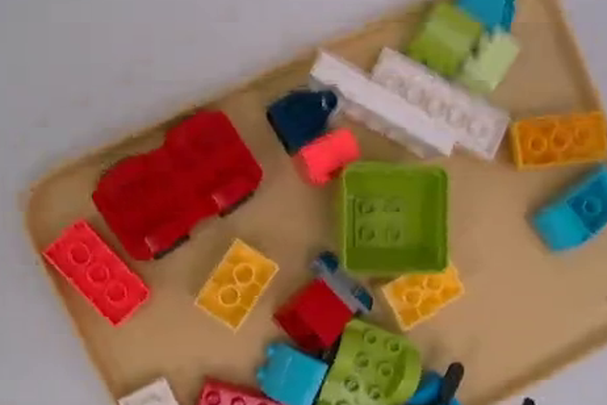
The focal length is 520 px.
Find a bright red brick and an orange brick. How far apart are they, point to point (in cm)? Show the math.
Bright red brick: pixel (96, 272), depth ≈ 31.3 cm
Orange brick: pixel (560, 140), depth ≈ 33.4 cm
Difference across the image ≈ 31.0 cm
Depth difference = 33.4 − 31.3 = 2.1 cm
Straight-line distance = √(difference across the image² + depth difference²) = √(31.0² + 2.1²) = 31.1 cm
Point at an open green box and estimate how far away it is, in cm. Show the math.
Location: (392, 220)
Edge pixels: (392, 163), (392, 276)
Size in pixels = 276 − 163 = 113 px
Physical size ≈ 6.6 cm
Depth = focal length × physical size ÷ size in pixels = 520 × 6.6 ÷ 113 = 30.4 cm
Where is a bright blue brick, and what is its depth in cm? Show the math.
Location: (580, 209)
Edge pixels: (566, 190), (597, 232)
Size in pixels = √((597 − 566)² + (232 − 190)²) = 52 px
Physical size ≈ 3.6 cm
Depth = focal length × physical size ÷ size in pixels = 520 × 3.6 ÷ 52 = 36.0 cm
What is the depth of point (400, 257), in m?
0.314
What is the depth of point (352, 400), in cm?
32.5
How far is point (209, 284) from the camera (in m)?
0.312
